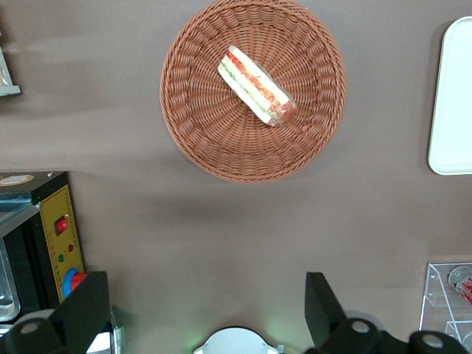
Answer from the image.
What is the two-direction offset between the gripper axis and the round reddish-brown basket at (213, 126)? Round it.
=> Shift 2 centimeters to the left and 6 centimeters up.
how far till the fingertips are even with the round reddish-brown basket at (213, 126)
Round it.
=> About 44 centimeters, forward only.
